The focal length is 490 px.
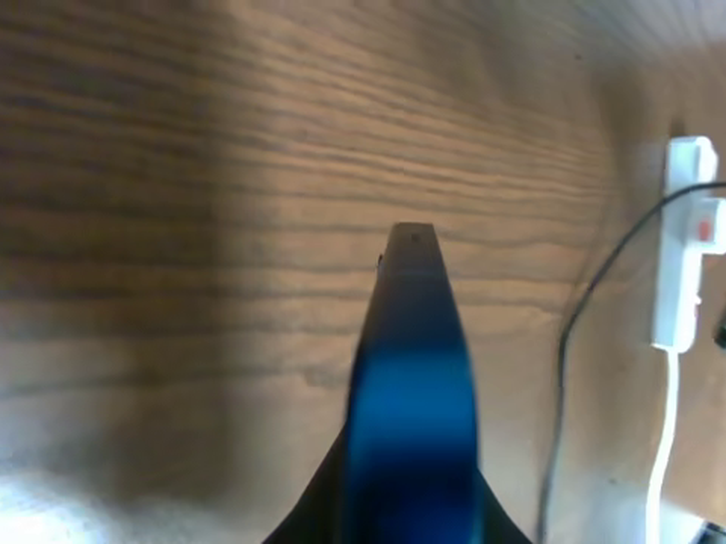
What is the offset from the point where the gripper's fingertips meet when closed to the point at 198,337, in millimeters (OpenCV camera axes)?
(-57, -13, 62)

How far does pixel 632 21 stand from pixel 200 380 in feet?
1.288

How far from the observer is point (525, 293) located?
0.945 feet

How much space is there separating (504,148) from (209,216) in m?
0.167

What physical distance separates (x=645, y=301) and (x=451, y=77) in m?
0.332

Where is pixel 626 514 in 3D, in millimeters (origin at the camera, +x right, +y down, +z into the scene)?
(267, 246, 473)

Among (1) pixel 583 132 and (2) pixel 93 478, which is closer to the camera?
(2) pixel 93 478

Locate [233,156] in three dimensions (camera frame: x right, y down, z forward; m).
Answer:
(-0.040, -0.036, 0.158)

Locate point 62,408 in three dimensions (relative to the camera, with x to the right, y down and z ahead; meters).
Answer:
(-0.078, 0.036, 0.134)

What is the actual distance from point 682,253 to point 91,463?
1.563 feet

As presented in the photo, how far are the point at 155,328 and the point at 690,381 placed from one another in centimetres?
66.4

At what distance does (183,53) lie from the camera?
144mm

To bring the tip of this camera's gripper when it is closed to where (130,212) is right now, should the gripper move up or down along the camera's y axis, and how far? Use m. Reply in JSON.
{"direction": "up", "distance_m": 0.050}

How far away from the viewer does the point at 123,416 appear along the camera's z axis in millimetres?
145

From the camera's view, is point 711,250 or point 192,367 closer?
point 192,367

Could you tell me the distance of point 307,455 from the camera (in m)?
0.190

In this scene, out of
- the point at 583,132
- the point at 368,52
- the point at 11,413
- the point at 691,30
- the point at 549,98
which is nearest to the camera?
the point at 11,413

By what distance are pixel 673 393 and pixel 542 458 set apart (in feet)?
0.914

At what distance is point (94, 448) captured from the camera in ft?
0.460

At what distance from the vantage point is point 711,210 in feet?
1.315

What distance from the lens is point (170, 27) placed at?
141 millimetres

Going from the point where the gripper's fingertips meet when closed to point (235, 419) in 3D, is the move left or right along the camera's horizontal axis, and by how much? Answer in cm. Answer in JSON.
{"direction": "left", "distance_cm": 4.9}

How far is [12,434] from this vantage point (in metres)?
0.128

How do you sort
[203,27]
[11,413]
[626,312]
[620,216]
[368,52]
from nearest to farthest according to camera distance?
1. [11,413]
2. [203,27]
3. [368,52]
4. [620,216]
5. [626,312]

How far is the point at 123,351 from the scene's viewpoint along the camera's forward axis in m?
0.143

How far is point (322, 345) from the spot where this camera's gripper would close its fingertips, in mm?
98

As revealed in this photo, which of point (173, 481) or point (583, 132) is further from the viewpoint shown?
point (583, 132)
